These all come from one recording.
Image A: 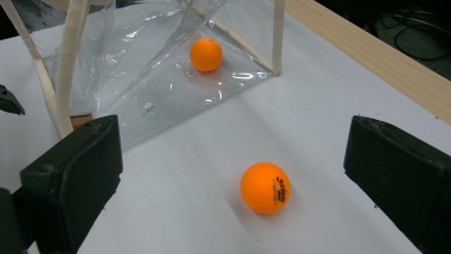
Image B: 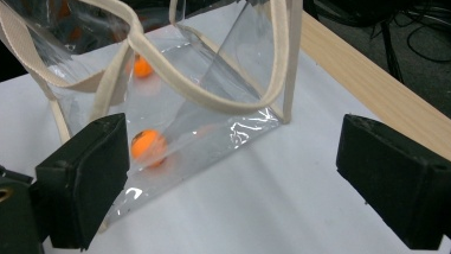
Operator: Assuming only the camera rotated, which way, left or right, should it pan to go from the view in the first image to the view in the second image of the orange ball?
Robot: Right.
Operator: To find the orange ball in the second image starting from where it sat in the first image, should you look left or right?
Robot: Left.
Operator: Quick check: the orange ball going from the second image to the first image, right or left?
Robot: Right.
